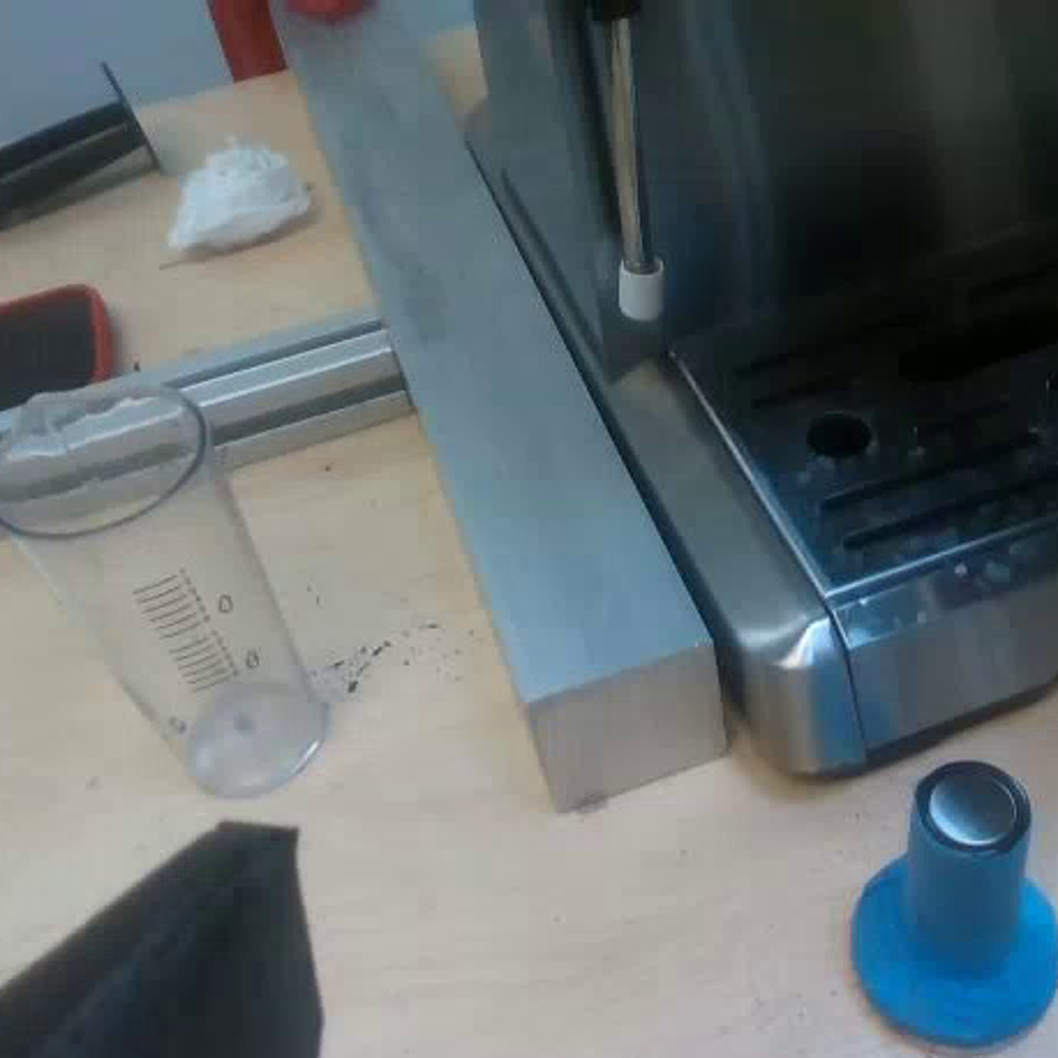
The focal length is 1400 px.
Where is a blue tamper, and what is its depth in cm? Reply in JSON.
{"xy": [955, 909], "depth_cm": 30.6}
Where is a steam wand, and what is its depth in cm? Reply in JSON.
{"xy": [627, 162], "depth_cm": 37.1}
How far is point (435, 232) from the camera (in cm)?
48.3
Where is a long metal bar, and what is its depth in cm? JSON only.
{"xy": [516, 488], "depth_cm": 39.6}
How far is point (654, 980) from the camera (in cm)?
35.1
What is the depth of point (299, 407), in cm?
48.3
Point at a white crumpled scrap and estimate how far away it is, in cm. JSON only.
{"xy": [236, 192], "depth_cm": 55.8}
